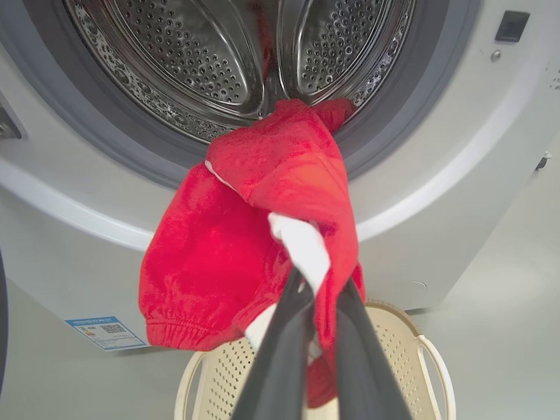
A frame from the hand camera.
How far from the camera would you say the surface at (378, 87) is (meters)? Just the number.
0.252
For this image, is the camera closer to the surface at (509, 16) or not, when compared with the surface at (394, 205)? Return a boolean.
True
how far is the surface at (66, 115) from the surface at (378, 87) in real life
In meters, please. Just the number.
0.257
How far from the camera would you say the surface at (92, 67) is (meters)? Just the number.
0.232
